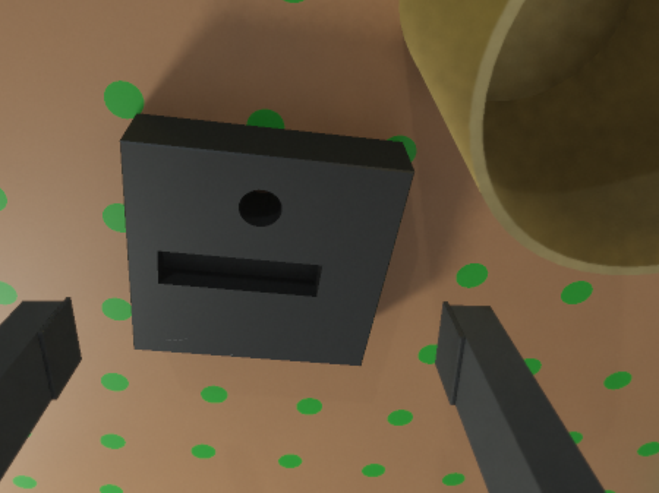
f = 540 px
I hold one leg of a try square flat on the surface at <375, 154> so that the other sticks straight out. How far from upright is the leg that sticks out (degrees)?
90°
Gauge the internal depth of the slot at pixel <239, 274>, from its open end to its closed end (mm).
9 mm
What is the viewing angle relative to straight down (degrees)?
36°
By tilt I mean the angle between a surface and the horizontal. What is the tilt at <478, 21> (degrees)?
88°
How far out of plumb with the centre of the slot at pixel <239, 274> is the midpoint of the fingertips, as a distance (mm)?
20 mm
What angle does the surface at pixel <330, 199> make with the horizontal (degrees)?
0°
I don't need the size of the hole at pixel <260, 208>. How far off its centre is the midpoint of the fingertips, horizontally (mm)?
7 mm
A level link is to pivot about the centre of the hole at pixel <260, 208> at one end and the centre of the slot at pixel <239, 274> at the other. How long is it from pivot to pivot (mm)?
27 mm
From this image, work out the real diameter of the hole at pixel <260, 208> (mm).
13 mm
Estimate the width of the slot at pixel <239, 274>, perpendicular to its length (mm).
14 mm
